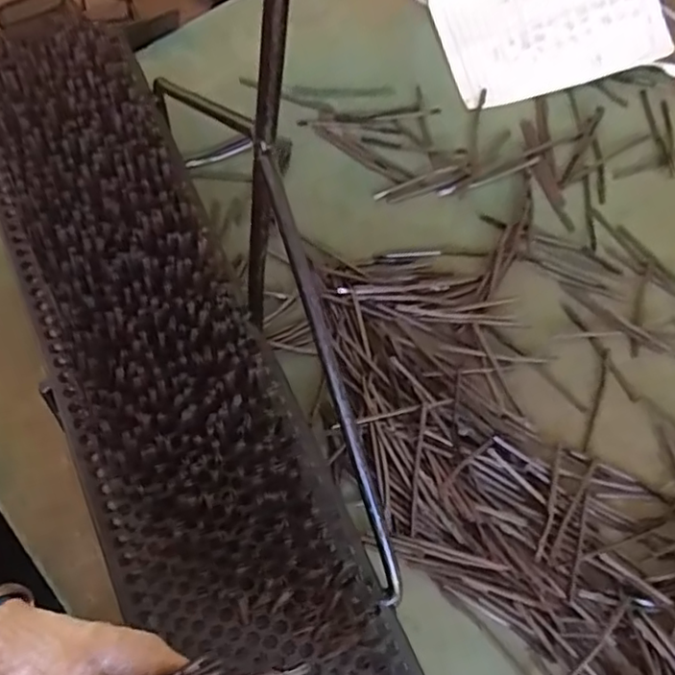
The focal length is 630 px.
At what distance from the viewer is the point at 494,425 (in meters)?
0.495

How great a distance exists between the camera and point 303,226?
56.9 centimetres

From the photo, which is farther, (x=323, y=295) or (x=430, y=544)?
(x=323, y=295)

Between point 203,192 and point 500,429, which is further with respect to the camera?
point 203,192

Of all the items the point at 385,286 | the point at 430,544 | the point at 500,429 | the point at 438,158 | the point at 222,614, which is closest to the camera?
the point at 222,614

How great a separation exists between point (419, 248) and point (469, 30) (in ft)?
0.840

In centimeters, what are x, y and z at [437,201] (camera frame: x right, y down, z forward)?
(8.6, -11.4, 60.7)

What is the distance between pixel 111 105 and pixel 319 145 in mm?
213

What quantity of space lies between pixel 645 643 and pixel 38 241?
484 mm

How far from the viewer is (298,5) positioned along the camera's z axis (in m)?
0.749

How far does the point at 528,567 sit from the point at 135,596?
0.268 meters

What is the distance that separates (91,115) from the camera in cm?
46.8

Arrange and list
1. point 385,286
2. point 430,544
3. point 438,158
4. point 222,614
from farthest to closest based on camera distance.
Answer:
point 438,158
point 385,286
point 430,544
point 222,614

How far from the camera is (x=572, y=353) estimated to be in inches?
21.02

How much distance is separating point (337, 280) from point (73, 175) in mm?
219

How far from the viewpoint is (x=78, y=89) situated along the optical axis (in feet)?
1.573

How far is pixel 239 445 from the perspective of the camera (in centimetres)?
35.3

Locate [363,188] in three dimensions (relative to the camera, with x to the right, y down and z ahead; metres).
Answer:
(0.020, -0.126, 0.606)

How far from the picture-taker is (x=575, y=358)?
0.532 m

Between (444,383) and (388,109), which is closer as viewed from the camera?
(444,383)

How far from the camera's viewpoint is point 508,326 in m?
0.537

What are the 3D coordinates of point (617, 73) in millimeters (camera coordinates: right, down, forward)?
(261, -239, 680)

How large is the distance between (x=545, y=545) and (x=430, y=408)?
0.416ft
